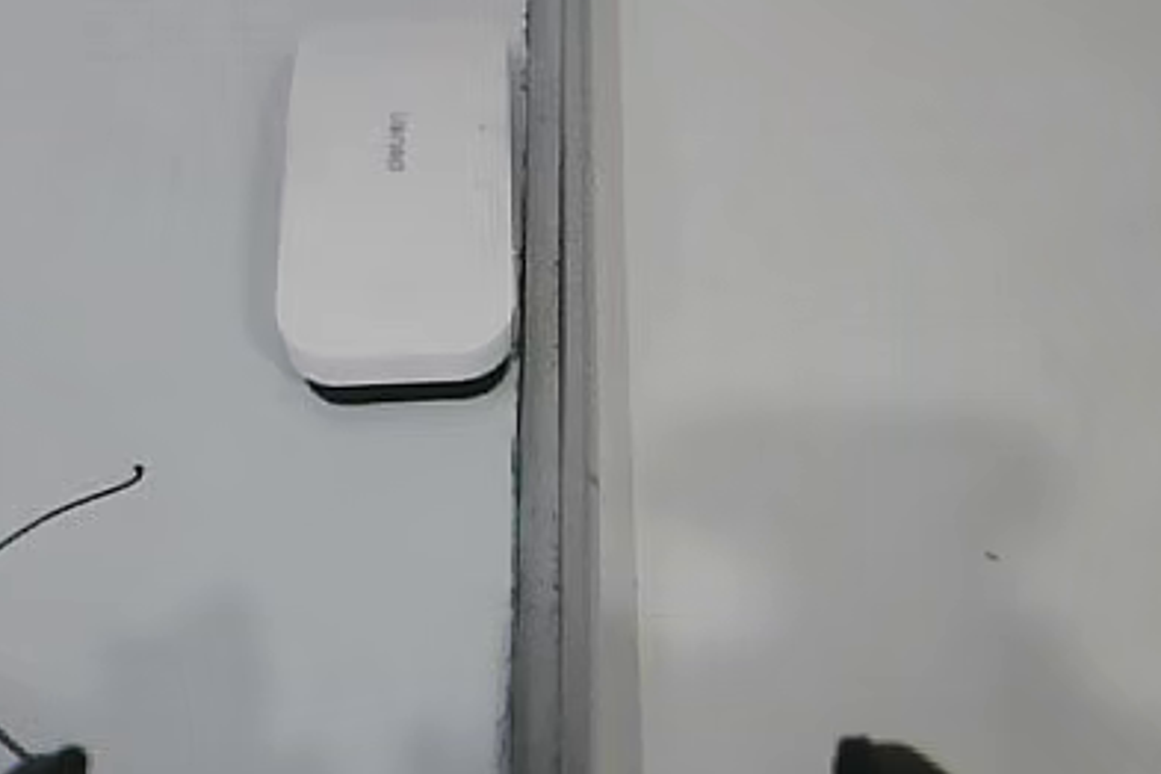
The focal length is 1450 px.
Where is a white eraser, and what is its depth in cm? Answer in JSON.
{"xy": [394, 208], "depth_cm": 37.1}
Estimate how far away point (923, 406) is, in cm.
36.5
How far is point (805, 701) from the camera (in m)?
0.32
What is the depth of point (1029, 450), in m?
0.35
